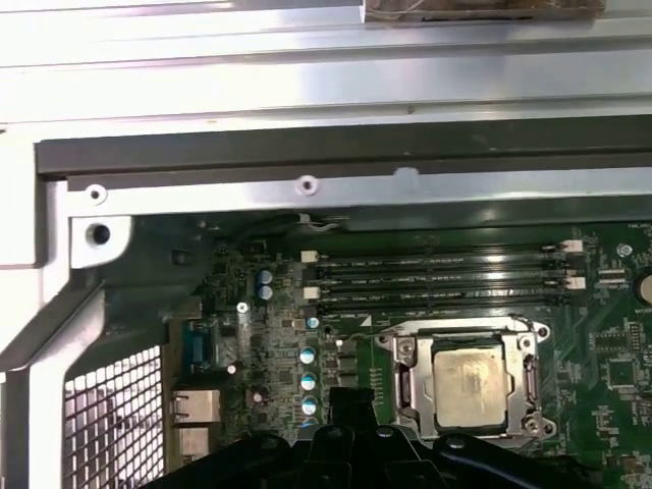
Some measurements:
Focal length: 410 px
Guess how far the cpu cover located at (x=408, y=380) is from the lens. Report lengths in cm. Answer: 23 centimetres.
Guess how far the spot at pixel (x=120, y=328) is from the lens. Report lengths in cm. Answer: 14 centimetres.
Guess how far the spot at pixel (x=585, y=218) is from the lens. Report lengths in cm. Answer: 23 centimetres.
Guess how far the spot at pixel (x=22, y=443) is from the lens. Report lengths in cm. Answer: 11 centimetres.
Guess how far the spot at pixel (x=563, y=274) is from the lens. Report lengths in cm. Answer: 23 centimetres.
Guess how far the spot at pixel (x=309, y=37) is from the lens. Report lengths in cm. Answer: 27 centimetres.
